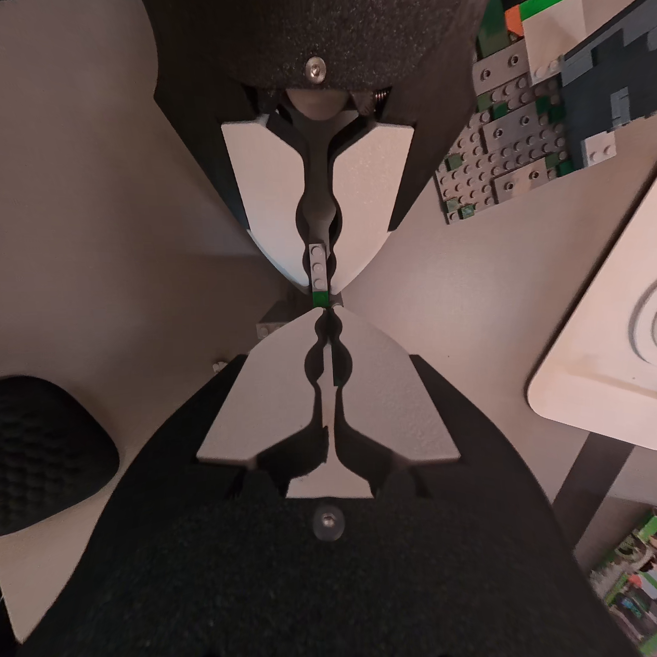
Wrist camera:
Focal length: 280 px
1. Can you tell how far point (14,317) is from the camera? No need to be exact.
22 cm
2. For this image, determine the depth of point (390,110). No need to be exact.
9 cm
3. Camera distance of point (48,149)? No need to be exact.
18 cm
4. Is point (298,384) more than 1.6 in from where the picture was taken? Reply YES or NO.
YES
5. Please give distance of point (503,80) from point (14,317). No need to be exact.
38 cm
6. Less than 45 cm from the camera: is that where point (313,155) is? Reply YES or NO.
YES
